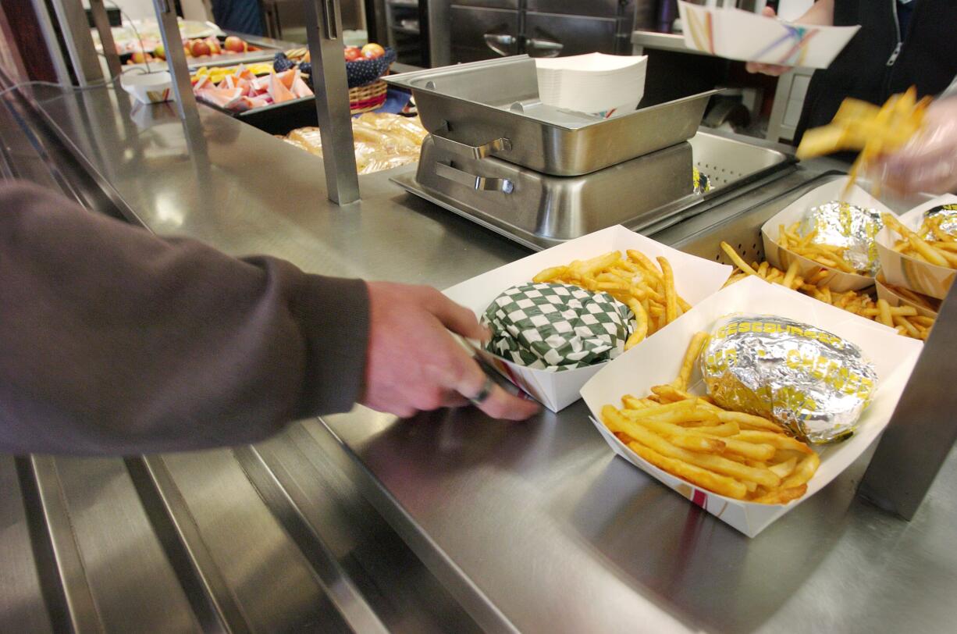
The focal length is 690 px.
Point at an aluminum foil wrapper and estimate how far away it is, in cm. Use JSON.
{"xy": [788, 375], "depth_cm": 46.1}
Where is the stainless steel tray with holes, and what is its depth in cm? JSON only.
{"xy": [591, 194], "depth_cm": 69.7}
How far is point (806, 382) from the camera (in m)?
0.455
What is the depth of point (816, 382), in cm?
45.4
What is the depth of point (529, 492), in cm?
44.7
